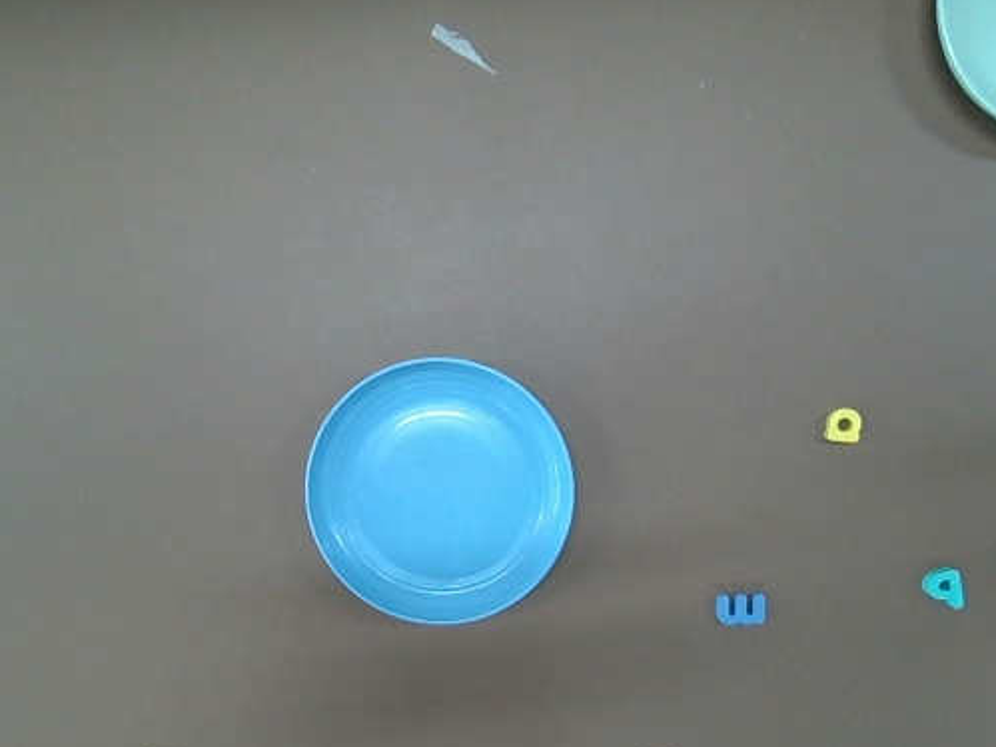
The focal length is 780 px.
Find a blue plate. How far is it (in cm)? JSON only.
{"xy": [440, 486], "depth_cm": 58.6}
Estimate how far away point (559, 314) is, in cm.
57.4
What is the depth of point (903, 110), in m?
0.55
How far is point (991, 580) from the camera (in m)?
0.59
